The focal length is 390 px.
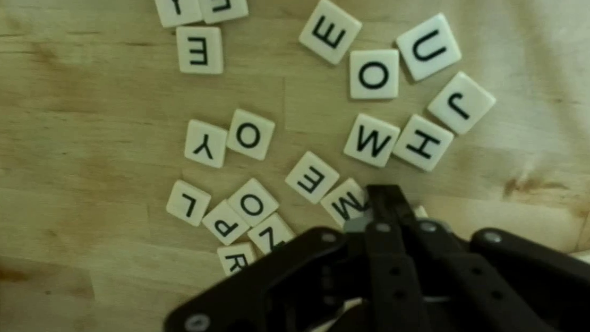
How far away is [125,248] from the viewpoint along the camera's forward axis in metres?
0.22

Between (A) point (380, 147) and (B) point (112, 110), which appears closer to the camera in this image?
(A) point (380, 147)

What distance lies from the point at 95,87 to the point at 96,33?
0.03 meters

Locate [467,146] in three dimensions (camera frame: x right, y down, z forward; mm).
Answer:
(71, -8, 158)

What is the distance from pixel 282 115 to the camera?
17.2 centimetres

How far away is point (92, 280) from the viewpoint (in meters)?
0.23

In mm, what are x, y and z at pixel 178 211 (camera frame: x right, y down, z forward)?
(-58, 23, 197)

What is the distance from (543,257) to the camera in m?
0.11

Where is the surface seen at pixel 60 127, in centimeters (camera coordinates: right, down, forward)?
(-11.7, -1.9, 20.0)

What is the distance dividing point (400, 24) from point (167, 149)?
120 millimetres

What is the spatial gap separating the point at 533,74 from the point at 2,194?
271 millimetres

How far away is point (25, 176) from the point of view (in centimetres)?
21.7

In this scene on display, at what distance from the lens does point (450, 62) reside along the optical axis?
146 millimetres

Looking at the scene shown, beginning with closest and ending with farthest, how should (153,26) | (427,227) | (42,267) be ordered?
(427,227) → (153,26) → (42,267)

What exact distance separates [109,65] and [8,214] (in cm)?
11.8

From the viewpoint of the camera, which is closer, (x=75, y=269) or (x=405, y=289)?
(x=405, y=289)

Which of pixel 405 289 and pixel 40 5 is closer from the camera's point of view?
pixel 405 289

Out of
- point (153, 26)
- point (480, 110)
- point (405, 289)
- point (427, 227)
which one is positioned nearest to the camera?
point (405, 289)

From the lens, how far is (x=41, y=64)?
19.0 cm

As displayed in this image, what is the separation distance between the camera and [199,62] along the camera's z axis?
0.551 feet

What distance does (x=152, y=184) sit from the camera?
200 mm

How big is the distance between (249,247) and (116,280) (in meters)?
0.09

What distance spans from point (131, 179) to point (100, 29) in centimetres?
7.2
